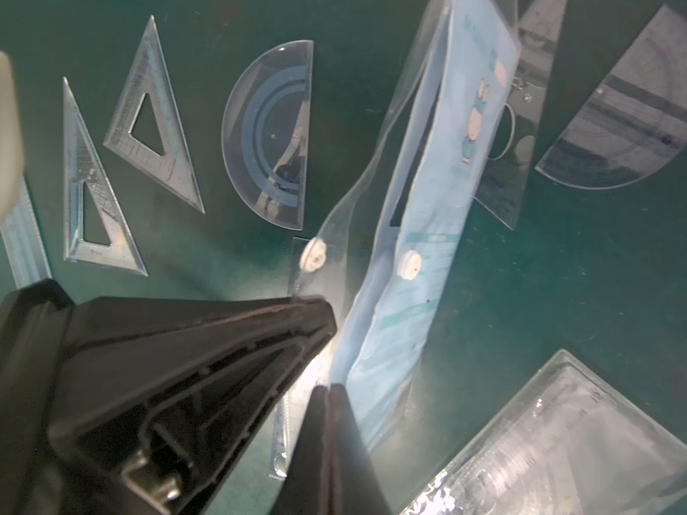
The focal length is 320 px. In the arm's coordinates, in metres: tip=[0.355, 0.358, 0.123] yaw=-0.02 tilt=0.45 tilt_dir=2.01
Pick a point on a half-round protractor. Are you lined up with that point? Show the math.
Half-round protractor: pixel (267, 110)
Going straight down, the gripper lands at: (363, 300)
Gap right in the picture ≈ -0.060 m
Gap up in the picture ≈ 0.110 m
Picture right, in the arm's axes = (cos(yaw), sin(yaw)) = (cos(-0.02), sin(-0.02)) = (1.000, -0.020)
Picture up, in the arm's axes = (-sin(yaw), cos(yaw)) = (0.020, 1.000)
Move = gap right × picture right + gap up × picture up = -0.060 × (1.000, -0.020) + 0.110 × (0.020, 1.000) = (-0.058, 0.111) m
Target = tip + move = (0.355, 0.358) + (-0.058, 0.111) = (0.297, 0.469) m
Length of the move = √((-0.058)² + 0.111²) = 0.125 m
Lined up (within 0.02 m)? 0.125 ≥ 0.02, so no
